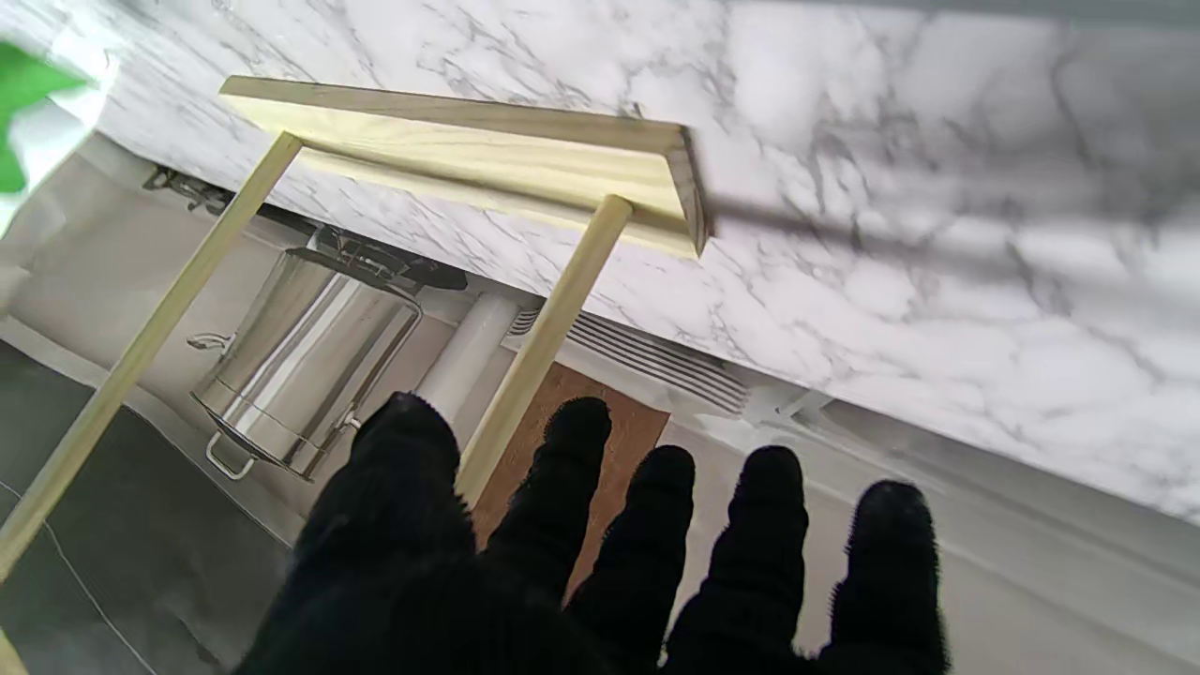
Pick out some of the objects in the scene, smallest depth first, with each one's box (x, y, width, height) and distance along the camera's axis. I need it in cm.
1. brown wooden board: [472, 363, 197, 234], 48.3 cm
2. white cylinder: [415, 293, 104, 128], 54.4 cm
3. stainless steel pot: [188, 248, 234, 233], 62.6 cm

